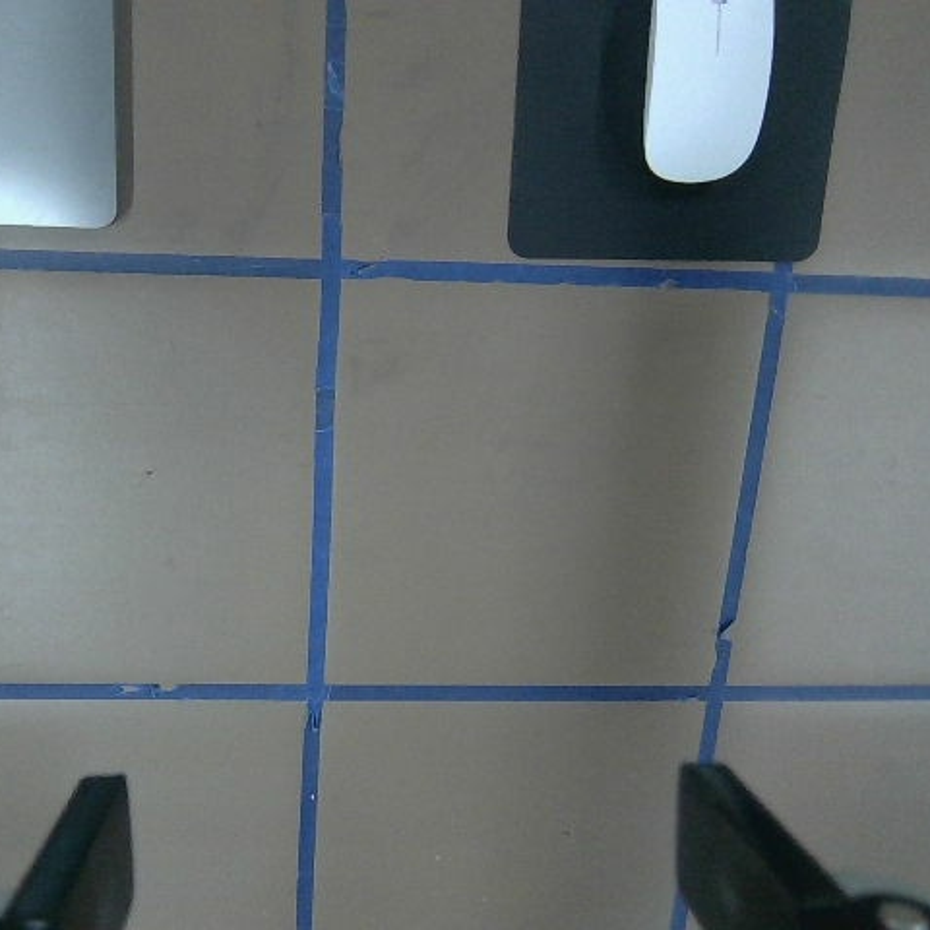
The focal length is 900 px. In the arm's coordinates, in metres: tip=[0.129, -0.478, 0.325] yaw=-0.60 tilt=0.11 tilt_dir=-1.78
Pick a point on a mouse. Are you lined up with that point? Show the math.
Mouse: pixel (712, 47)
Going straight down, the gripper lands at: (330, 456)
Offset right in the image ~ 0.183 m
Offset up in the image ~ 0.198 m
Image right, in the arm's axes = (cos(yaw), sin(yaw)) = (cos(-0.60), sin(-0.60)) = (0.825, -0.565)
Image up, in the arm's axes = (-sin(yaw), cos(yaw)) = (0.565, 0.825)
Move = offset right * image right + offset up * image up = 0.183 * (0.825, -0.565) + 0.198 * (0.565, 0.825) = (0.263, 0.060) m
Goal = tip + move = (0.129, -0.478) + (0.263, 0.060) = (0.392, -0.418) m
Distance to move = sqrt(0.263**2 + 0.060**2) = 0.270 m
Lined up (within 0.02 m)? 0.270 >= 0.02, so no
